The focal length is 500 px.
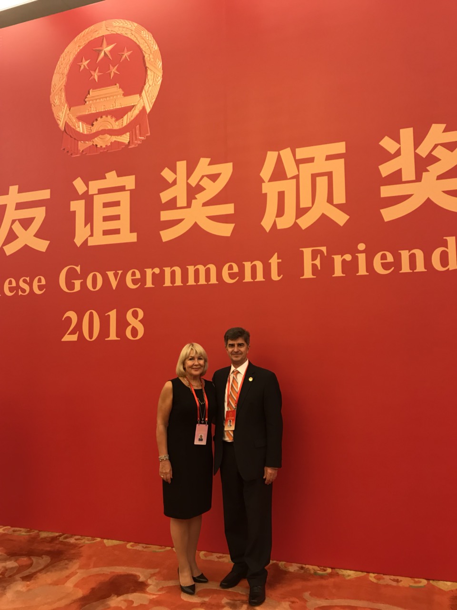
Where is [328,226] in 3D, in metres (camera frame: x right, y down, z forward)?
(0.64, -0.50, 3.21)

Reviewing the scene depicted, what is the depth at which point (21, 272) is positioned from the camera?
3939 millimetres

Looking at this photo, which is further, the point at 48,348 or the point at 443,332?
the point at 48,348

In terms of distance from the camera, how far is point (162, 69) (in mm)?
3656

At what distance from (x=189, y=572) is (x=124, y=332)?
5.29 feet

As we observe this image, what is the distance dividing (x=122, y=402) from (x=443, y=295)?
224 centimetres

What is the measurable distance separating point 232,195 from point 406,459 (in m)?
2.00

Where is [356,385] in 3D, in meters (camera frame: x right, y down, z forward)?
(0.78, 0.49, 3.08)

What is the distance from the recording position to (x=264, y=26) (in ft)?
11.2

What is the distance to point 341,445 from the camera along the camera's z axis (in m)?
3.08

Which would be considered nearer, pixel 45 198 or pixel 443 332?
pixel 443 332

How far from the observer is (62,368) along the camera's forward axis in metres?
3.74

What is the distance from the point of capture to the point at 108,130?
3.78 m

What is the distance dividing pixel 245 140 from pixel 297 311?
4.04 ft

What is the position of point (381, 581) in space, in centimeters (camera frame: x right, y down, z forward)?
(87, 157, 286)

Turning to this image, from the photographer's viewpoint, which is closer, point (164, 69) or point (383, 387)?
point (383, 387)

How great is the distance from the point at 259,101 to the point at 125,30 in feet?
4.12

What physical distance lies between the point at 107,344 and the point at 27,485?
1.24 m

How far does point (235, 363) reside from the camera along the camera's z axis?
9.59 feet

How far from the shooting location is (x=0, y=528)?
3736 mm

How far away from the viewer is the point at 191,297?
3.47 meters
